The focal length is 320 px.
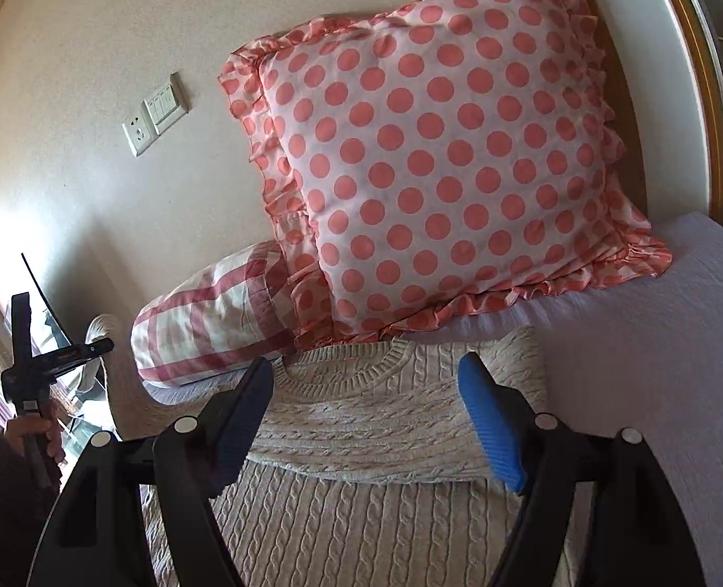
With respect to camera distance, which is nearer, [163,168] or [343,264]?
[343,264]

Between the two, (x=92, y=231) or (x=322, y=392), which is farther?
(x=92, y=231)

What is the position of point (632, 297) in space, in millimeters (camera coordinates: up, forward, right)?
(-9, 266, 307)

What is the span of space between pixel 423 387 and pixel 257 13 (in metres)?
0.561

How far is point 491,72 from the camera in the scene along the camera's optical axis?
254 millimetres

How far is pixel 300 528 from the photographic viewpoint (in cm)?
22.2

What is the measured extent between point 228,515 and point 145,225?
0.604 m

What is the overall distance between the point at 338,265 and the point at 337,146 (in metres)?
0.140

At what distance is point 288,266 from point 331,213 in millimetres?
114

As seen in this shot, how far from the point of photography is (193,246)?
58.4cm

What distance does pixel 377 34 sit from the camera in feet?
0.893

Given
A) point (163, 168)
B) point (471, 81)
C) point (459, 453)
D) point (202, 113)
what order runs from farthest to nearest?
point (163, 168) → point (202, 113) → point (471, 81) → point (459, 453)

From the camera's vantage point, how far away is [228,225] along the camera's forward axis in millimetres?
542

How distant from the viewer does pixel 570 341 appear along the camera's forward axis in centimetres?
27.6

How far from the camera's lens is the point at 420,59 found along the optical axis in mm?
267

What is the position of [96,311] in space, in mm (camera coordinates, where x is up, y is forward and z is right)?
(-75, 801, -887)

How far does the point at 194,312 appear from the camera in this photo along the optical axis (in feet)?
1.540

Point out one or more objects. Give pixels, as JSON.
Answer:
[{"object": "lavender bedsheet", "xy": [679, 354]}, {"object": "cream cable-knit sweater", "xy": [367, 509]}]
